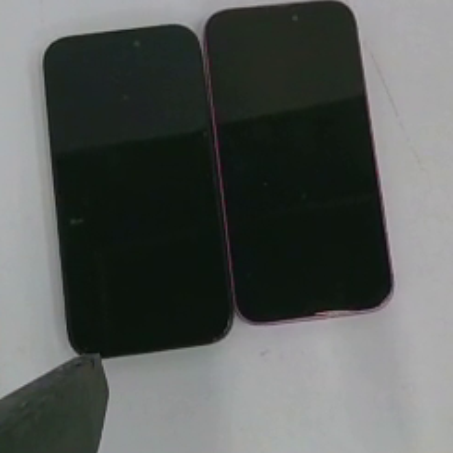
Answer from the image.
Which direction would be a mistaken instruction for sliding from the black handset at 135,189 over to the pink-edged handset at 300,163 in this image, right or left? Answer: left
Of the black handset at 135,189 or the pink-edged handset at 300,163, which one would someone be wrong to call the one on the right in this photo? Answer: the black handset
